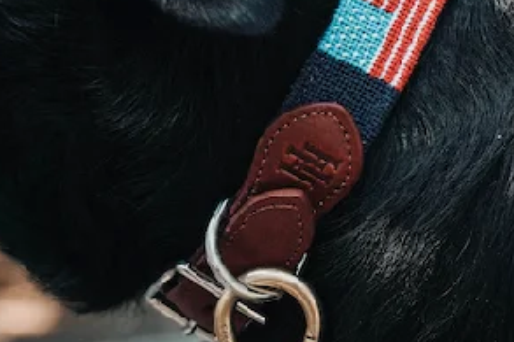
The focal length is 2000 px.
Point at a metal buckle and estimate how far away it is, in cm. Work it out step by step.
Position in the image: (204, 286)
Endpoints: (148, 288), (265, 320)
Size in pixels = sqrt((265 - 148)^2 + (320 - 288)^2) = 121 px
Physical size: about 3.9 cm
Depth = focal length * physical size / size in pixels = 2000 * 3.9 / 121 = 64.5 cm
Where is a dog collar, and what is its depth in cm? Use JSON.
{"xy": [353, 67], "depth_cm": 59.4}
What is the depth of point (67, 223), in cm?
65.6
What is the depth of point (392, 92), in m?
0.596
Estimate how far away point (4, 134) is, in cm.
65.5
